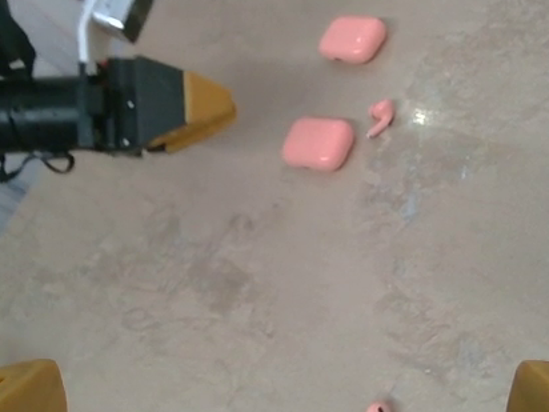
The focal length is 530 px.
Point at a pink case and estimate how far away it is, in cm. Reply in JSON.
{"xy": [352, 39], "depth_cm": 45.4}
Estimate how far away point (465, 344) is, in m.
0.299
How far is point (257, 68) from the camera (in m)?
0.546
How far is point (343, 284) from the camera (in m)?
0.363
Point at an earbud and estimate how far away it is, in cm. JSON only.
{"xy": [384, 108], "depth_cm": 40.6}
